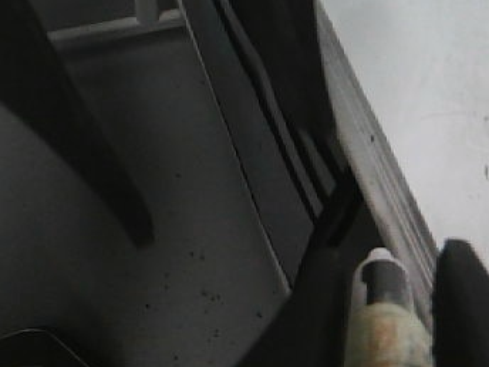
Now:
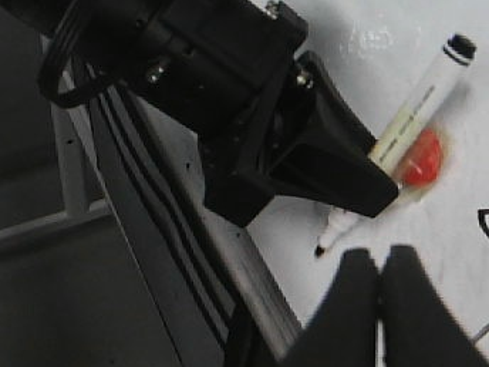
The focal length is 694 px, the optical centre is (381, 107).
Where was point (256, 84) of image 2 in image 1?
moved
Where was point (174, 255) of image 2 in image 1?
[265, 110]
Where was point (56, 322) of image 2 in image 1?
[123, 127]
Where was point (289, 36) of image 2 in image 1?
moved
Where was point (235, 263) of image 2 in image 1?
[370, 175]
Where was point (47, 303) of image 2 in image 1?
[115, 108]
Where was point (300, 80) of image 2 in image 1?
moved
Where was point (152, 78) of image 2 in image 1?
moved
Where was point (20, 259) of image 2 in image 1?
[89, 60]
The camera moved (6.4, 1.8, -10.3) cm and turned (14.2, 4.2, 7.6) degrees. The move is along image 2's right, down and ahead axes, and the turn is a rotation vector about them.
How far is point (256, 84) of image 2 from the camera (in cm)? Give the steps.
Same point in image 1: it moved, so can't triangulate
Depth ≈ 30.0 cm
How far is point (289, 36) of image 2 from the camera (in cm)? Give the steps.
Same point in image 1: it moved, so can't triangulate
Depth ≈ 31.2 cm
